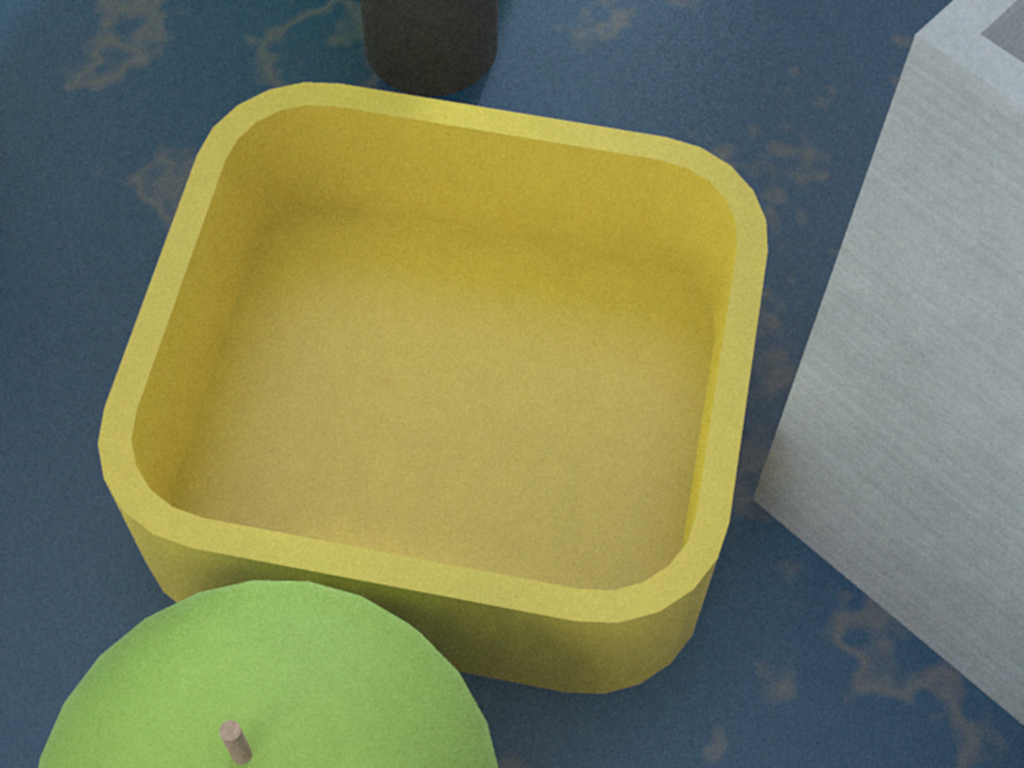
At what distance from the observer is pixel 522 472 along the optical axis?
0.895 ft

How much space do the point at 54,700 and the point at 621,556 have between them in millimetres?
96

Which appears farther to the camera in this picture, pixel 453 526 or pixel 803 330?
pixel 803 330

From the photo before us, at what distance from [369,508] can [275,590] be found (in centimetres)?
5.7

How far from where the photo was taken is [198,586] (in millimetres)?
248

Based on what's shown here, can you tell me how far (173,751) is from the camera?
0.193 metres

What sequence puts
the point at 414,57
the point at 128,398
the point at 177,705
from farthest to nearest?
the point at 414,57
the point at 128,398
the point at 177,705

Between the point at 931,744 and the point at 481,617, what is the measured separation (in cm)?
7.9

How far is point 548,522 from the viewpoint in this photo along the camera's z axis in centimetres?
26.8

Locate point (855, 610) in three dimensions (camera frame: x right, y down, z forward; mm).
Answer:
(58, 38, 265)

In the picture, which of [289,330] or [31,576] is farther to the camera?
[289,330]

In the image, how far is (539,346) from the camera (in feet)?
0.936

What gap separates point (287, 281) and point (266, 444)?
34 mm

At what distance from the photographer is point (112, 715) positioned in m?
0.199

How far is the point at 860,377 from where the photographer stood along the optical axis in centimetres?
22.3

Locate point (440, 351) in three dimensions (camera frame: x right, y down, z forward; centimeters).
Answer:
(-1.3, -0.6, 28.4)

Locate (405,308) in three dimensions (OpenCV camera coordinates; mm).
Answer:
(-20, -14, 289)

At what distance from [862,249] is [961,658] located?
87 millimetres

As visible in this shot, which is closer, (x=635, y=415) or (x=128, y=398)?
(x=128, y=398)

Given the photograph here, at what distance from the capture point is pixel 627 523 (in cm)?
26.8

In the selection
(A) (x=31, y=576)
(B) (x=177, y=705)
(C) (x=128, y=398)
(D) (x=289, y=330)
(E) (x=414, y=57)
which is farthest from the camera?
(E) (x=414, y=57)

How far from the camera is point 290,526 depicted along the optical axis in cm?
26.7

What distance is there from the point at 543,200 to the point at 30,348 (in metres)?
0.098
